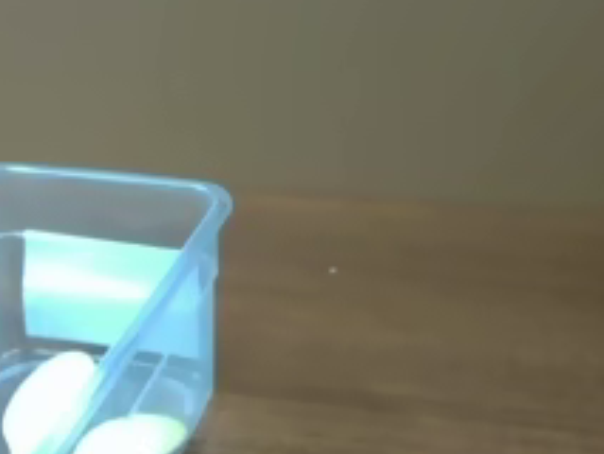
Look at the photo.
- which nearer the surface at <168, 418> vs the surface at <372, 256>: The surface at <168, 418>.
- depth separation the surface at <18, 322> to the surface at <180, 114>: 180mm.
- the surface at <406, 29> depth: 583mm.
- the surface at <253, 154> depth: 641mm.
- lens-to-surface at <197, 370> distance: 417mm.
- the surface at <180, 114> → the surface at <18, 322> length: 225mm.
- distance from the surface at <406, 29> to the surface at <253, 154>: 138mm.
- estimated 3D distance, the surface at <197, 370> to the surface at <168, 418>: 32mm.
